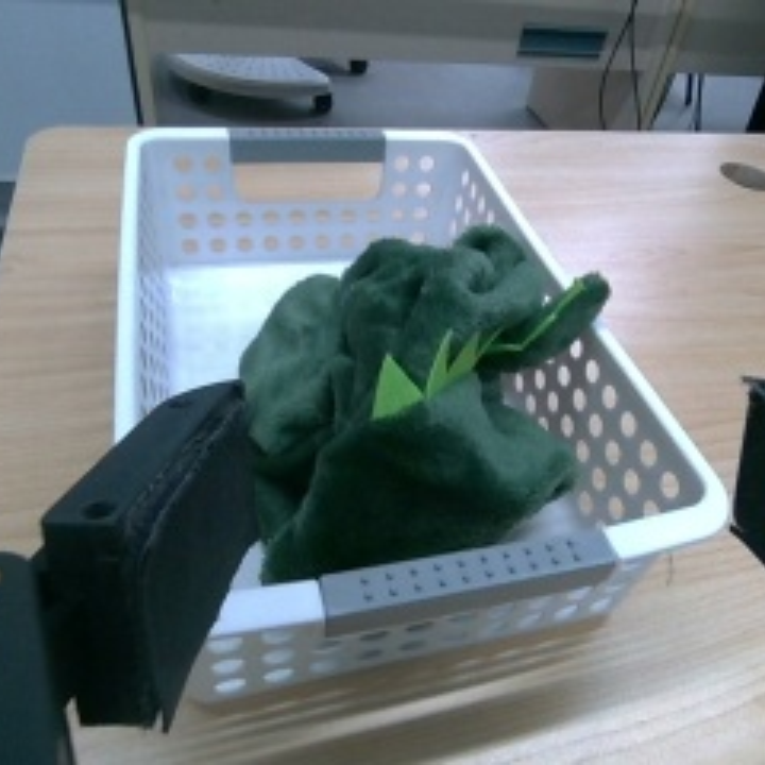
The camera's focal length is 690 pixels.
Q1. Where the green cloth at 406,486 is the reference, is the white basket at 218,250 right or left of it in the photo?
A1. Left.

Q2. In the picture, would the grey handle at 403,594 be moved right or left to get to the white basket at 218,250?
A2. Left.

Q3. As seen in the frame, should the grey handle be carried up or down to reach the white basket at 218,250?
A3. Up.

Q4. To drag the white basket at 218,250 across to the green cloth at 406,486, does it go up or down in the image?
A4. Down.

Q5. Is the grey handle closer to the camera or farther from it than the white basket at 218,250?
A5. Closer.

Q6. Answer farther or closer: relative to the camera, which way must the white basket at 218,250 move to reach the green cloth at 406,486?
A6. Closer.

